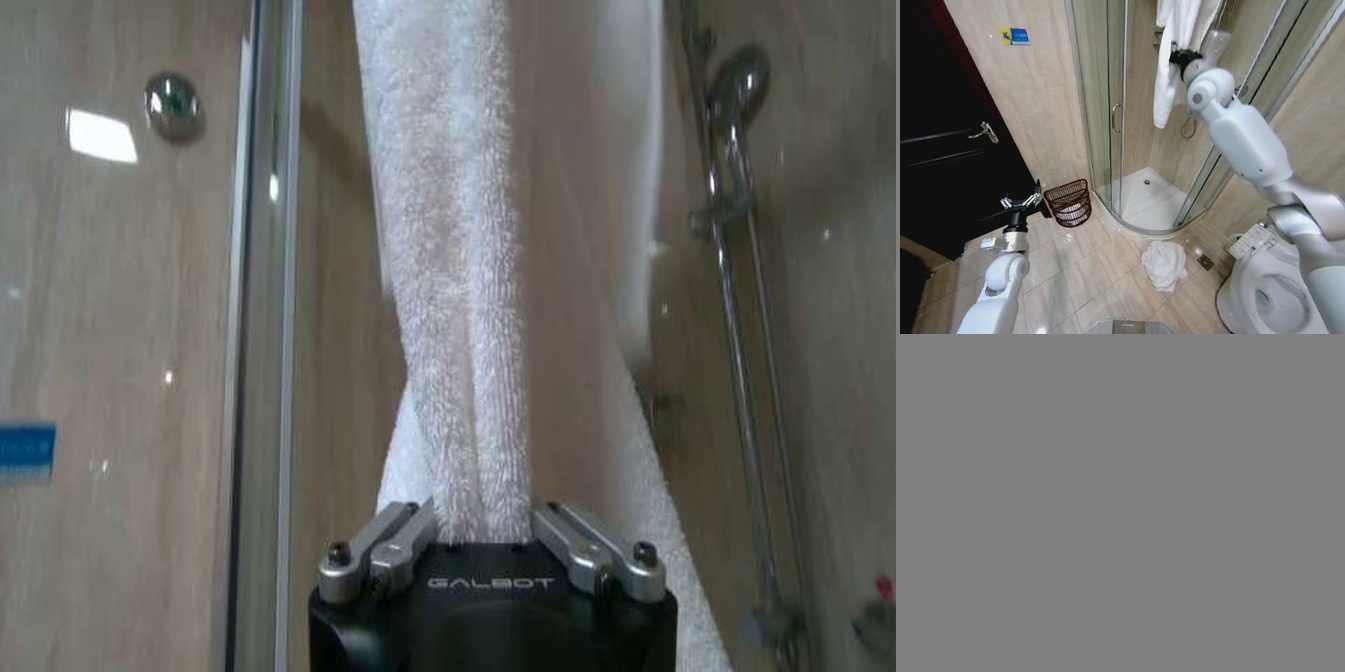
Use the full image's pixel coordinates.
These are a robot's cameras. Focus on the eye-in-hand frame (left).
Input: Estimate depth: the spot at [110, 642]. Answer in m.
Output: 0.682
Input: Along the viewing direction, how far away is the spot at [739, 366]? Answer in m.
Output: 0.843
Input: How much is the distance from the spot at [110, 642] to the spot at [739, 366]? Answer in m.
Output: 1.103
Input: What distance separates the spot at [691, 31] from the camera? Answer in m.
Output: 0.971
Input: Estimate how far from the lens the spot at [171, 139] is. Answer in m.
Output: 0.817
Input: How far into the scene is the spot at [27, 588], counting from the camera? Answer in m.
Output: 0.656
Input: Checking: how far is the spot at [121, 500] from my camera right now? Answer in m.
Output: 0.716
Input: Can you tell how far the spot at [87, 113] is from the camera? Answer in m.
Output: 0.769
